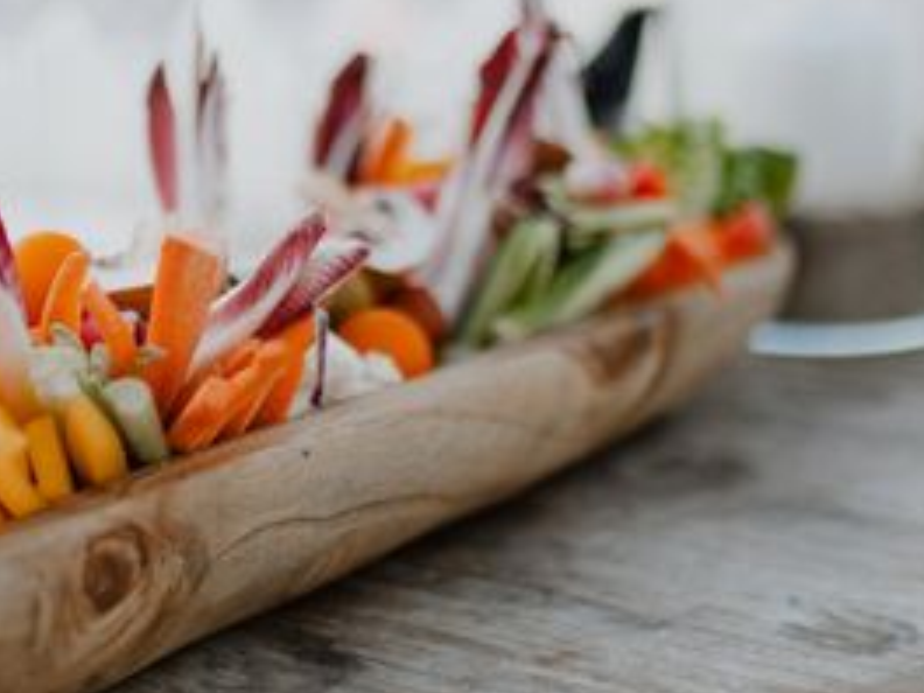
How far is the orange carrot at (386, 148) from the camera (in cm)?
101.5
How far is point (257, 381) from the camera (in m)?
0.745
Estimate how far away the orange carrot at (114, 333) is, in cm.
74.7
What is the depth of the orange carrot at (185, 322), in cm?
74.0
